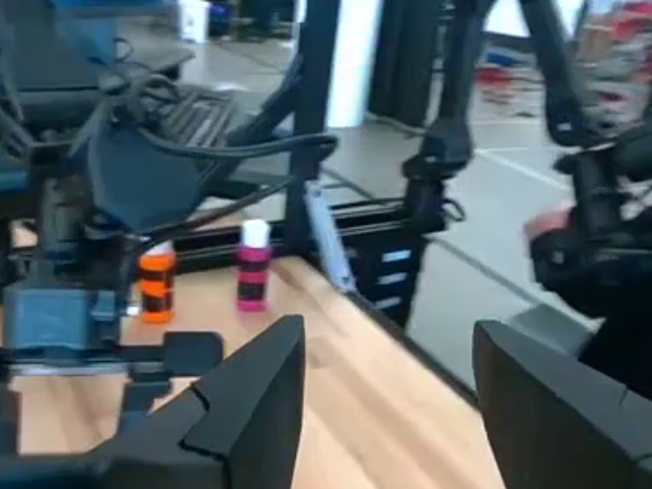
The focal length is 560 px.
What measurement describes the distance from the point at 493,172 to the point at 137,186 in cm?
406.9

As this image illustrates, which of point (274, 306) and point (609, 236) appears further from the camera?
point (274, 306)

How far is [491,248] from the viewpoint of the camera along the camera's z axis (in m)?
2.90

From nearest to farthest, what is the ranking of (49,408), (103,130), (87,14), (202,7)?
1. (103,130)
2. (49,408)
3. (87,14)
4. (202,7)

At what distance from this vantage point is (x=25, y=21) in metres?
0.38

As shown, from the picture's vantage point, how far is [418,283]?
3.007ft

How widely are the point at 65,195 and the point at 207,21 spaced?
4312 mm

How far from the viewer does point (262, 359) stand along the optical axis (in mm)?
85

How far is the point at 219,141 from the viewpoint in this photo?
0.91 m

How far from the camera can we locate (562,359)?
0.09 metres

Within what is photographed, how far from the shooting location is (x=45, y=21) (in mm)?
385

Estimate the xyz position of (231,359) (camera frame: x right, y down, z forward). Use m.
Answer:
(-0.014, 0.018, 0.086)

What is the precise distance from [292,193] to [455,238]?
2.36 meters

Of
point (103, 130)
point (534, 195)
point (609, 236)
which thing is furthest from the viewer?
point (534, 195)

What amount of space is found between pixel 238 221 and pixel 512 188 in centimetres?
340.2

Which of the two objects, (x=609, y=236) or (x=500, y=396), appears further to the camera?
(x=609, y=236)

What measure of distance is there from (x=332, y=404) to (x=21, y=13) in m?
0.39

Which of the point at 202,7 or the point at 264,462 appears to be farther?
the point at 202,7

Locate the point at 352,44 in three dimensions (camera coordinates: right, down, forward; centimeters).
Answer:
(19.5, -145.0, 405.7)

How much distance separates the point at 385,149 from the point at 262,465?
3953 millimetres

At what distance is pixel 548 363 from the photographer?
8.4cm

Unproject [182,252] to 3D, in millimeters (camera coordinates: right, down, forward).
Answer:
(-178, 10, 705)

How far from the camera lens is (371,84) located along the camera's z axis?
425.4 centimetres
